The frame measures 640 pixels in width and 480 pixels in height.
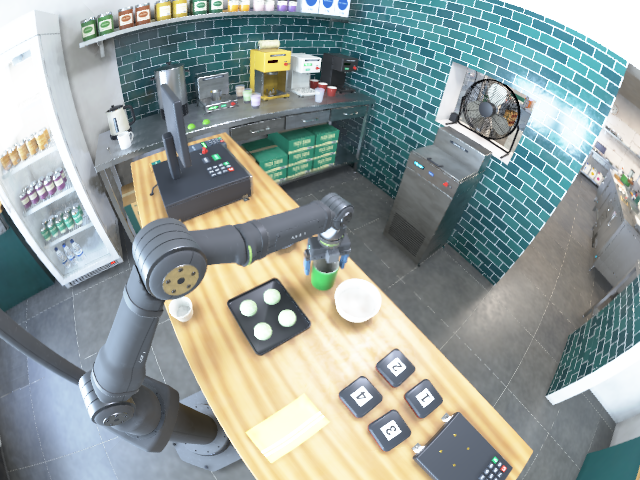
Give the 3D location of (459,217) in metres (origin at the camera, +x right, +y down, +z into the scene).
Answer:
(1.171, -0.189, 2.069)

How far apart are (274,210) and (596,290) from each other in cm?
391.2

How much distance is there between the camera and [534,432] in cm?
114.7

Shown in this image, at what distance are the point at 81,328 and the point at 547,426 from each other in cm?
352.8

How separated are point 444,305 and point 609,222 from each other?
3030 millimetres

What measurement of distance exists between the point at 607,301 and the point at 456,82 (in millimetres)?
3315

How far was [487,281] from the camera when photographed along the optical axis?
2.09 m

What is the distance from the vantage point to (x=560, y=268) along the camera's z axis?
2308 millimetres

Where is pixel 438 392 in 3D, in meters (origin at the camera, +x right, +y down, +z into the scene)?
(0.333, 0.428, 0.628)

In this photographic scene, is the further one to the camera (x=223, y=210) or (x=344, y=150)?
(x=344, y=150)

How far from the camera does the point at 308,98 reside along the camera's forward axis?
212.1cm

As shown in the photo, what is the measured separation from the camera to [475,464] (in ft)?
1.48

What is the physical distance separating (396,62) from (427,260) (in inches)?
69.69

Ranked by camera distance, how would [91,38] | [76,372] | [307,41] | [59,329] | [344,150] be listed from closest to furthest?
1. [76,372]
2. [91,38]
3. [59,329]
4. [307,41]
5. [344,150]

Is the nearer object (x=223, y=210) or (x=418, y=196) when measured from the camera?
(x=223, y=210)

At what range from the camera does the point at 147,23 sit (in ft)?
3.50

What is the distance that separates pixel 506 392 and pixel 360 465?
1618mm

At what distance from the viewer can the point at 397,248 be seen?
7.390 feet

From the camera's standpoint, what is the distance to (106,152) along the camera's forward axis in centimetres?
133.1

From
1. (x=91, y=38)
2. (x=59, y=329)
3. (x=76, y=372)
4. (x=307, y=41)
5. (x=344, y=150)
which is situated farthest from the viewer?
(x=344, y=150)

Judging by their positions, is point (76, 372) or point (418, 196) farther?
point (418, 196)

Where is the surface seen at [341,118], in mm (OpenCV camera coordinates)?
(193, -1089, 2261)

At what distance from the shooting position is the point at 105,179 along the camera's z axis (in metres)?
1.34
